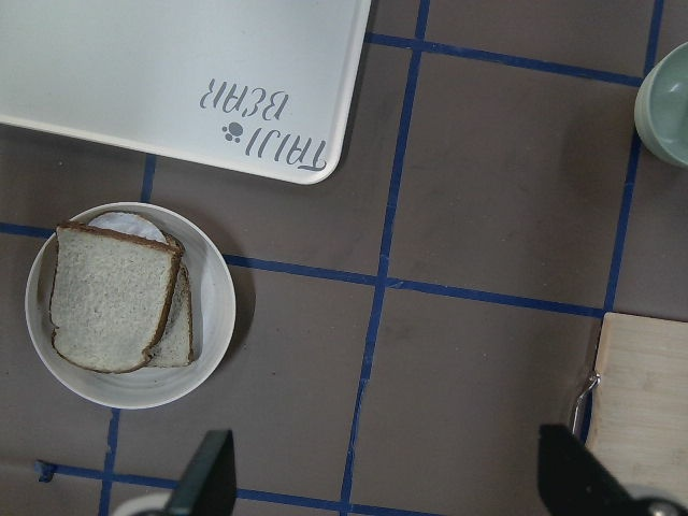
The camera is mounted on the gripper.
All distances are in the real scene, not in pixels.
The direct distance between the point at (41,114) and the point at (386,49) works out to 34.3 centimetres.
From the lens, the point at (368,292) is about 50.5 centimetres away.
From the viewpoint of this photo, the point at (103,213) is 47.5 centimetres away.
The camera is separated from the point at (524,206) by 50.4 centimetres.
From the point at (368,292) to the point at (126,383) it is 25.7 centimetres.
